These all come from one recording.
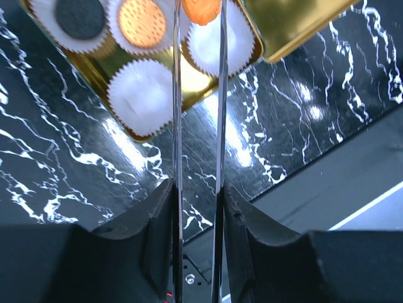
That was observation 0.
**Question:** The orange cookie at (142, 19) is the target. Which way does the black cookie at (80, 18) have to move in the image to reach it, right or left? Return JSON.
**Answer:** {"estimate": "right"}

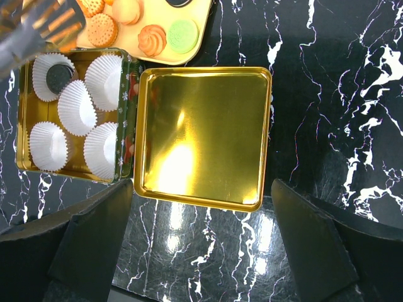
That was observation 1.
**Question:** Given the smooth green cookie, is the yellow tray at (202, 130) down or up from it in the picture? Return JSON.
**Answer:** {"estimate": "down"}

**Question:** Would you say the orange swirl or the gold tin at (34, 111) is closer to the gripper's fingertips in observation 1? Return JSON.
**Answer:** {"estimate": "orange swirl"}

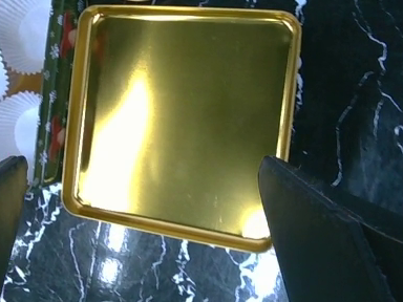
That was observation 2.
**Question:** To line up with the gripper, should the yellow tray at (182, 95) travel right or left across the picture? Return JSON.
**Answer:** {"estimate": "left"}

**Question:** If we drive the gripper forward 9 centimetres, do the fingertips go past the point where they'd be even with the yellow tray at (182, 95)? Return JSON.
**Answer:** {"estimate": false}

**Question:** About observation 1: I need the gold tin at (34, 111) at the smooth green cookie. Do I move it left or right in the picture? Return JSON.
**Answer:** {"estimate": "right"}

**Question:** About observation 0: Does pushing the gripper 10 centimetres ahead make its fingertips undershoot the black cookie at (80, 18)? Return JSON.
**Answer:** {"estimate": true}

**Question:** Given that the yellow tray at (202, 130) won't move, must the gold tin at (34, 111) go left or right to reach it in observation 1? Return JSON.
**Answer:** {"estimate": "right"}

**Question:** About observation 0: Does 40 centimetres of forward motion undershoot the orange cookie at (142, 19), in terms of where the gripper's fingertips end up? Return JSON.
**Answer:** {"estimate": false}

